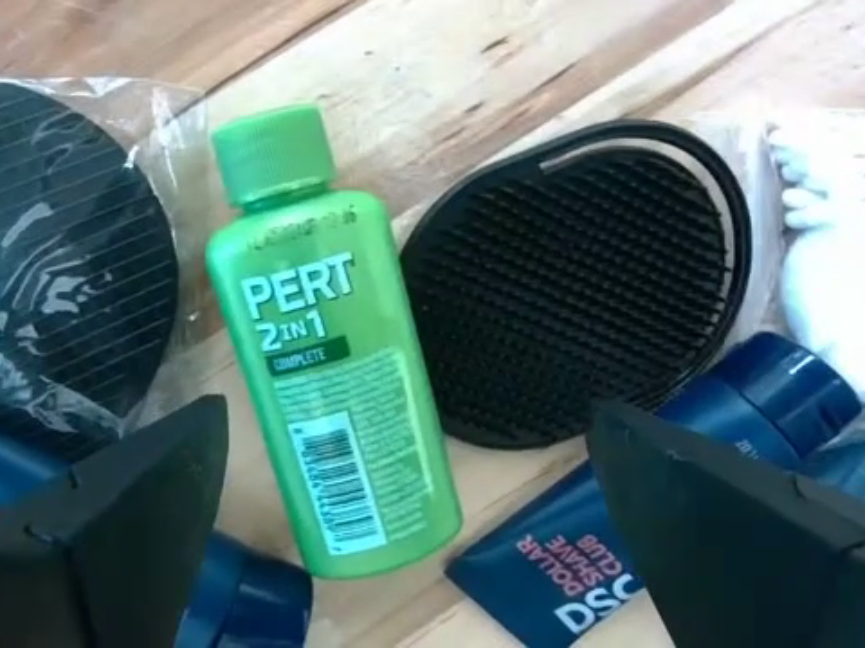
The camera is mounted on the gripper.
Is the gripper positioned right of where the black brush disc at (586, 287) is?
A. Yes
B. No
B

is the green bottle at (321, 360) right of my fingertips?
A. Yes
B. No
B

